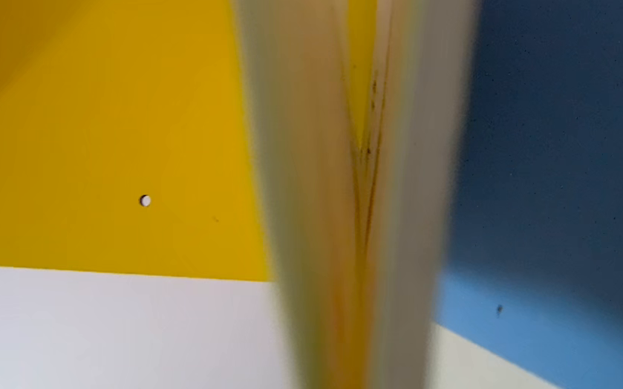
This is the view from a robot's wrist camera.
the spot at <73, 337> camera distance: 63 cm
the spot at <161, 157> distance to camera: 29 cm
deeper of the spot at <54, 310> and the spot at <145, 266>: the spot at <54, 310>
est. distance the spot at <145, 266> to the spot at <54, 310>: 39 cm
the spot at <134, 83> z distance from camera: 29 cm
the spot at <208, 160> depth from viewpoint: 30 cm
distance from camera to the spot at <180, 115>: 29 cm
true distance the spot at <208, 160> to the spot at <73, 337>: 43 cm
